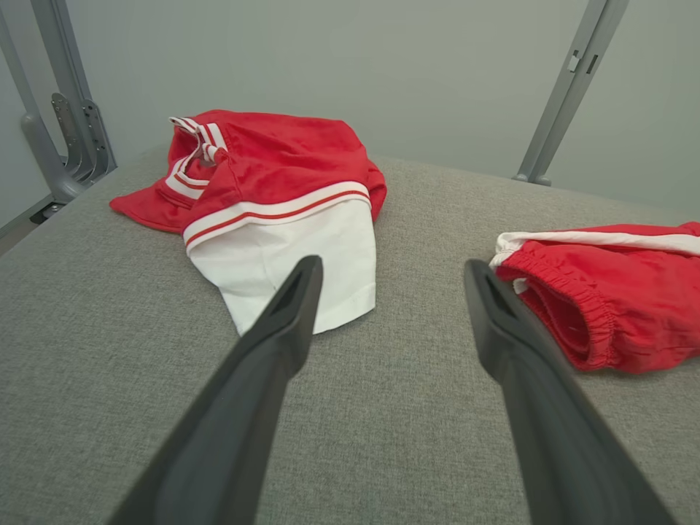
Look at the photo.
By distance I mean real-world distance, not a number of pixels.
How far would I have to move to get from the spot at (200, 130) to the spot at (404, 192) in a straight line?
20.3 cm.
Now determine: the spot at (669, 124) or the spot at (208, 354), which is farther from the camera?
The spot at (669, 124).
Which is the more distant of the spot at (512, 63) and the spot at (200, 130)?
The spot at (512, 63).
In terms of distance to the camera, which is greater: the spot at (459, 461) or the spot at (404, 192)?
The spot at (404, 192).
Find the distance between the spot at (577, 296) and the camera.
21.0 cm.
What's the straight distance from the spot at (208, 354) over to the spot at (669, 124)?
91.1 cm.
